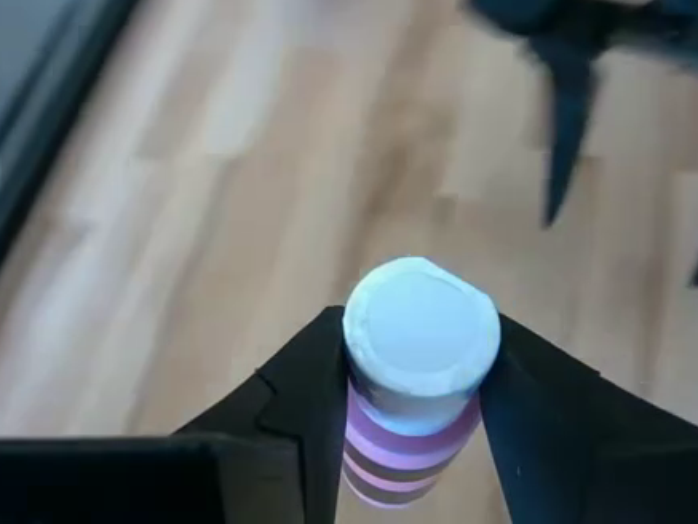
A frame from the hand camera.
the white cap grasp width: 1.1 inches.
